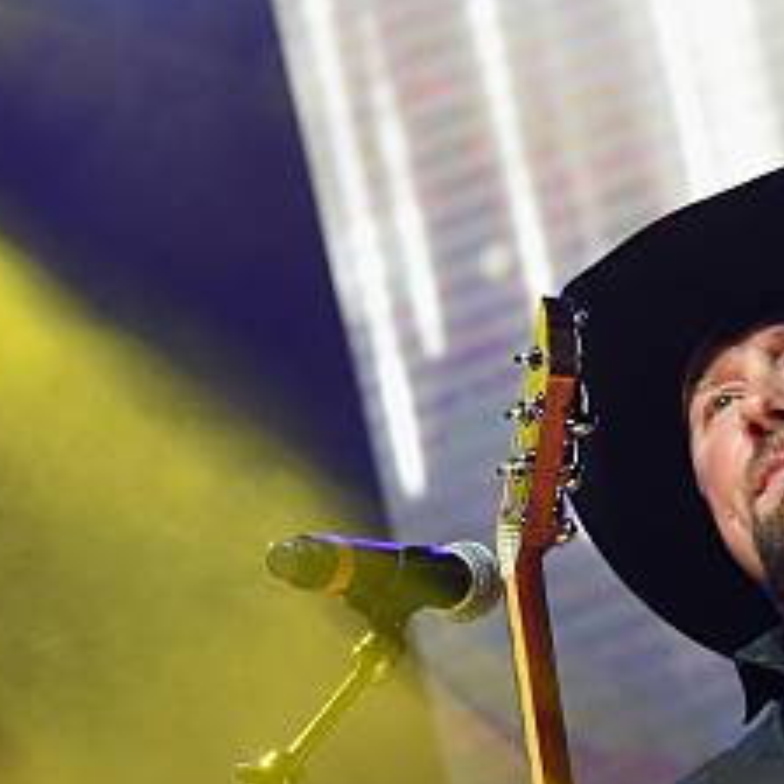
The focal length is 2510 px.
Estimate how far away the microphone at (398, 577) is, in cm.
269.7
